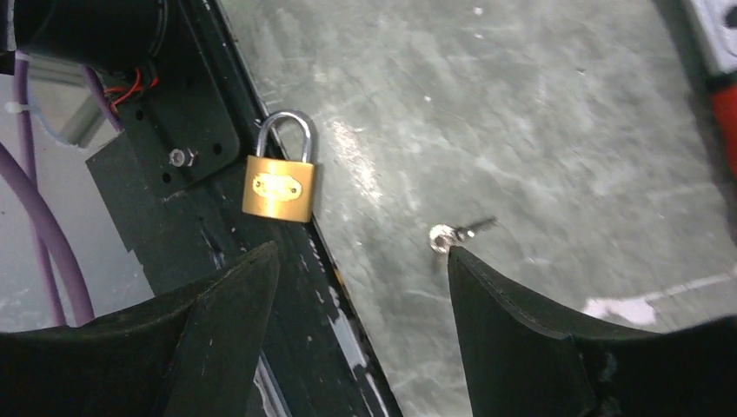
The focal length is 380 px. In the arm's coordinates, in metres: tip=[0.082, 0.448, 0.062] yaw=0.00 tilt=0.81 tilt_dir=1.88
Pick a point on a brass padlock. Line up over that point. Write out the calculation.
Brass padlock: at (280, 180)
Where the gripper would land: (393, 233)
Gap right in the image: about -0.058 m
Gap up in the image: about 0.027 m
Image right, in the arm's axes = (cos(yaw), sin(yaw)) = (cos(0.00), sin(0.00)) = (1.000, 0.000)
Image up, in the arm's axes = (-sin(yaw), cos(yaw)) = (0.000, 1.000)
Move = gap right * image right + gap up * image up = -0.058 * (1.000, 0.000) + 0.027 * (0.000, 1.000) = (-0.058, 0.027) m
Goal = tip + move = (0.082, 0.448) + (-0.058, 0.027) = (0.024, 0.475) m
Distance to move = sqrt((-0.058)^2 + 0.027^2) = 0.064 m
Already lined up (within 0.02 m)? 0.064 >= 0.02, so no
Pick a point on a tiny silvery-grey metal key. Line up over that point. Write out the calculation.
Tiny silvery-grey metal key: at (448, 236)
Where the gripper would land: (393, 233)
Gap right in the image: about 0.028 m
Gap up in the image: about 0.000 m
Image right, in the arm's axes = (cos(yaw), sin(yaw)) = (cos(0.00), sin(0.00)) = (1.000, 0.000)
Image up, in the arm's axes = (-sin(yaw), cos(yaw)) = (0.000, 1.000)
Move = gap right * image right + gap up * image up = 0.028 * (1.000, 0.000) + 0.000 * (0.000, 1.000) = (0.028, 0.000) m
Goal = tip + move = (0.082, 0.448) + (0.028, 0.000) = (0.110, 0.448) m
Distance to move = sqrt(0.028^2 + 0.000^2) = 0.028 m
Already lined up (within 0.02 m)? 0.028 >= 0.02, so no
